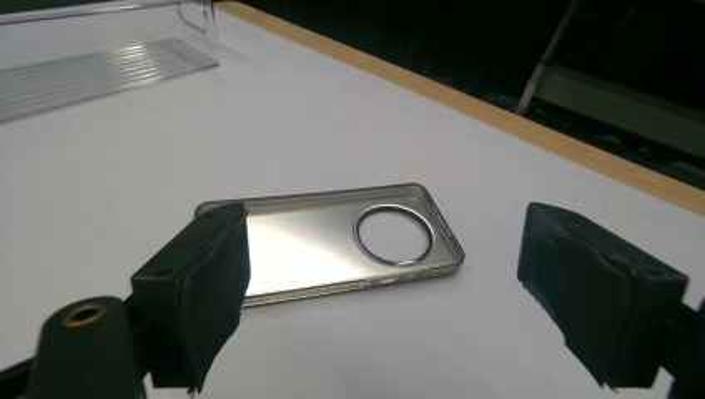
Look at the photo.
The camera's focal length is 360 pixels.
Seen from the camera, the case at 333,241 lies at a depth of 24.0 cm.
In this photo, of the spot at 659,32 and the spot at 100,137, the more distant one is the spot at 659,32.
The spot at 627,17 has a depth from the camera of 134.9 cm.
Comparing how far the spot at 50,300 and the spot at 546,276 are from the camera, the nearer is the spot at 546,276.
The photo places the spot at 481,356 at a depth of 19.2 cm.
In camera coordinates, the spot at 474,281 has a depth of 23.0 cm.
distance from the spot at 481,356 to the spot at 100,137 is roughly 32.0 cm
